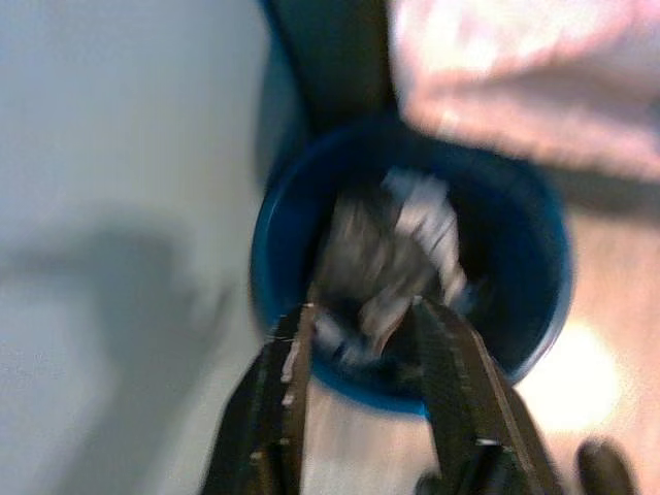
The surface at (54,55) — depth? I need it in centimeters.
about 16.1 cm
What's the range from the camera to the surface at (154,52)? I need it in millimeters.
about 218 mm
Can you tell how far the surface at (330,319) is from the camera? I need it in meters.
about 0.498 m
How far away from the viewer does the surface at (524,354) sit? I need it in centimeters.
about 38.3 cm
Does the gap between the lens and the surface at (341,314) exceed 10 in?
yes
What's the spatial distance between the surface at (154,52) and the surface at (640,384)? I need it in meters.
about 0.711 m
